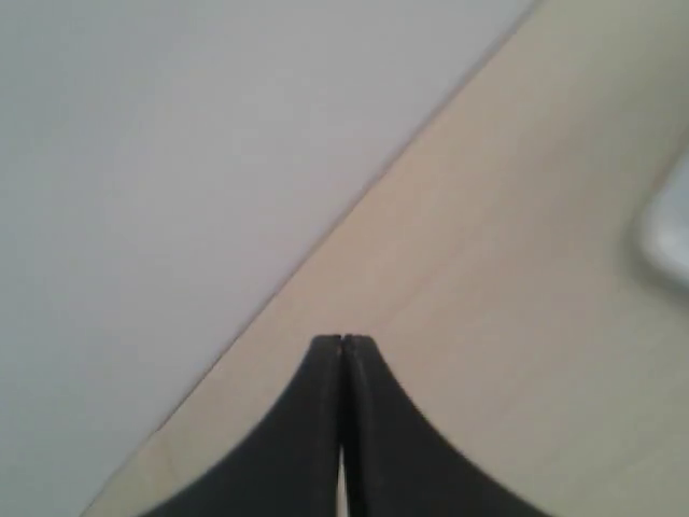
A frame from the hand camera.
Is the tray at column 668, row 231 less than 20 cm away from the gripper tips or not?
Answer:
no
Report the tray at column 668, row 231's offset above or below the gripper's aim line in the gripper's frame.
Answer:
4.7 cm down
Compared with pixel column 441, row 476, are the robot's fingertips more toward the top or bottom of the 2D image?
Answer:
top
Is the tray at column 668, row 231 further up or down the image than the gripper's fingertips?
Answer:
up
